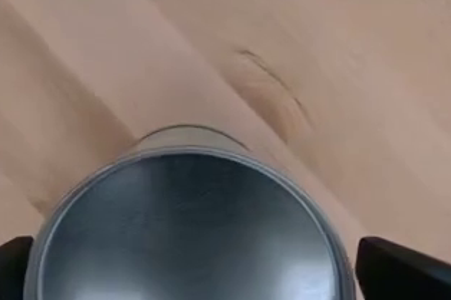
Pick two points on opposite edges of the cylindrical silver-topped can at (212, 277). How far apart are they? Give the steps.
True size ~ 6.5 cm
Endpoints: (28, 277), (351, 277)
Size in pixels = 351 - 28 = 323 px
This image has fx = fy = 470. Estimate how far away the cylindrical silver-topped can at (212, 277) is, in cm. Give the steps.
Distance from the camera = focal length * true size / size in pixels = 470 * 6.5 / 323 = 9.5 cm
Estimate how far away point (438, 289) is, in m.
0.079
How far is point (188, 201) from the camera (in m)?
0.093
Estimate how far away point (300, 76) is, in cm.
17.8
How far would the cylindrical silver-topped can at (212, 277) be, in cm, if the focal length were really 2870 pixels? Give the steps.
Distance from the camera = focal length * true size / size in pixels = 2870 * 6.5 / 323 = 57.8 cm
